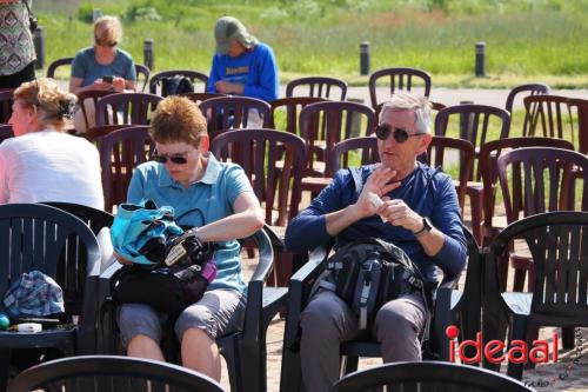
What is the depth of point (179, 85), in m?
21.298
